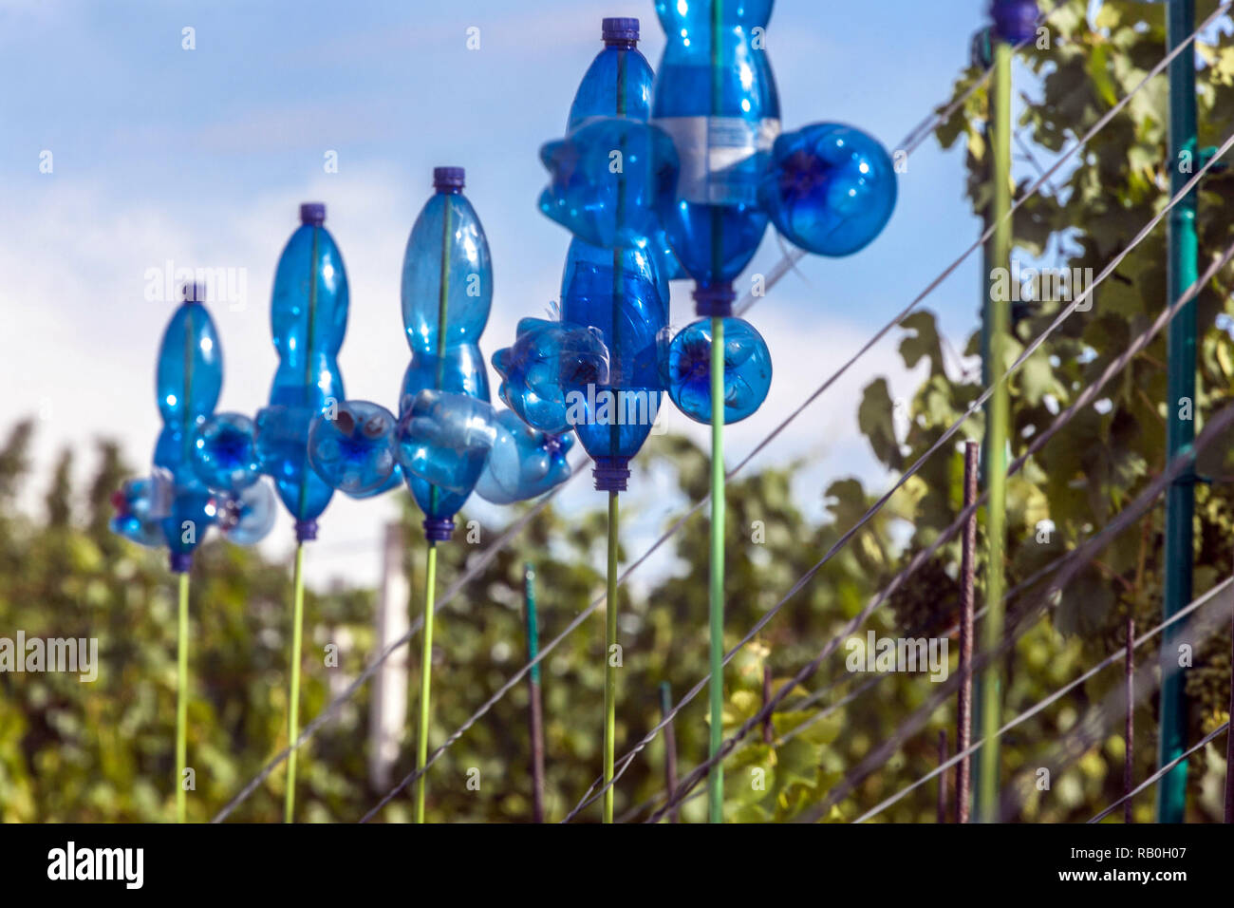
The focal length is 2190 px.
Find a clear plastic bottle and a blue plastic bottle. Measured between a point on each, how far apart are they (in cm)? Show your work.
Clear plastic bottle: pixel (184, 418), depth ≈ 256.9 cm
Blue plastic bottle: pixel (443, 330), depth ≈ 211.0 cm
Offset across the image ≈ 34.9 cm
Depth offset = 256.9 - 211.0 = 45.9 cm
Straight-line distance = √(offset across the image² + depth offset²) = √(34.9² + 45.9²) = 57.7 cm
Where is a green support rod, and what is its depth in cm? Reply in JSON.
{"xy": [995, 430], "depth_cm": 150.7}
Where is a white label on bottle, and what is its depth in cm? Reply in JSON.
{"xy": [719, 156], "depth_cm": 165.1}
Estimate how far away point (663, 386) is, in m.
1.888
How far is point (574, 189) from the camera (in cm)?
167.2
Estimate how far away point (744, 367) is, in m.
1.884
